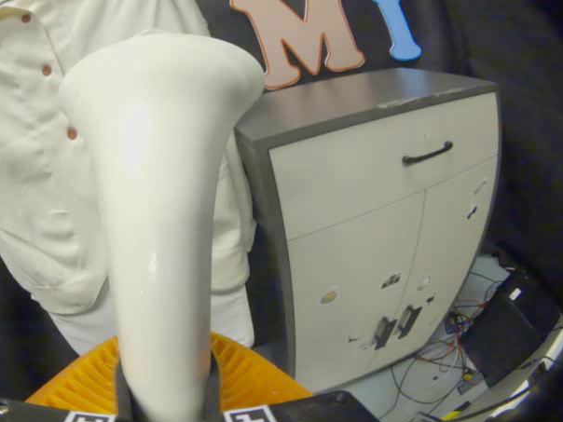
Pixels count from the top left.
Compare the garment steamer located at (158, 239) with the grey-topped cabinet located at (388, 211): which one is closer to the camera? Tell me briefly. The nearer one is the garment steamer.
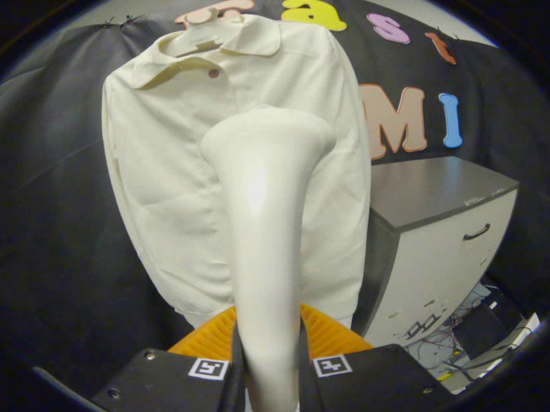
Compare the steamer located at (268, 237) with the cabinet located at (437, 237): which one is closer to the camera? Tell me briefly. The nearer one is the steamer.
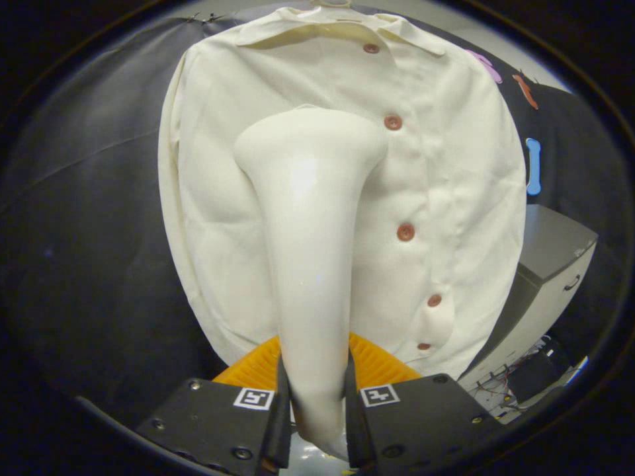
Compare the white garment steamer located at (311, 218) with point (227, 238): which one is closer to the camera? Tell me briefly. The nearer one is the white garment steamer located at (311, 218).
